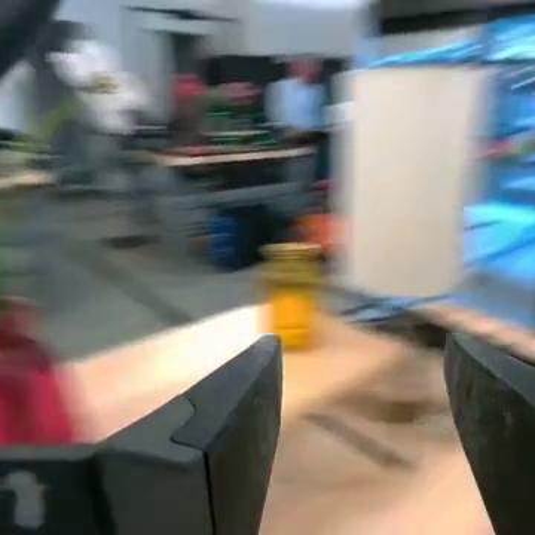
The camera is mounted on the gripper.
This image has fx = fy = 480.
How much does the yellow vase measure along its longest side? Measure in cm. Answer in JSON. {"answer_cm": 10.0}
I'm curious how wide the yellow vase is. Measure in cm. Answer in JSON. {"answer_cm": 4.9}
